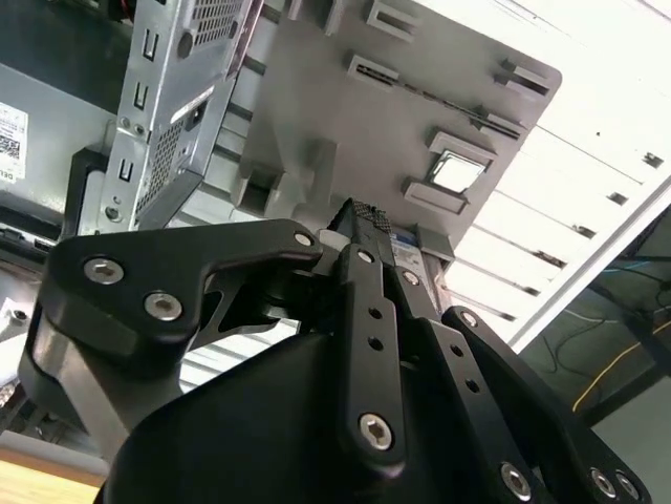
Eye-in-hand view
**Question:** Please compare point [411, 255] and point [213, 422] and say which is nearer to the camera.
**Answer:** Point [213, 422].

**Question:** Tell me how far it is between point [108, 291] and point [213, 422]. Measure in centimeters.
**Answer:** Roughly 3 centimetres.

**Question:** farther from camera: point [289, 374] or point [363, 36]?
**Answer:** Point [363, 36].

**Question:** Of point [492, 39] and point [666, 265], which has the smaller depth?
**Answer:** Point [492, 39].

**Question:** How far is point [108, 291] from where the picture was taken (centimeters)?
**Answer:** Roughly 7 centimetres.

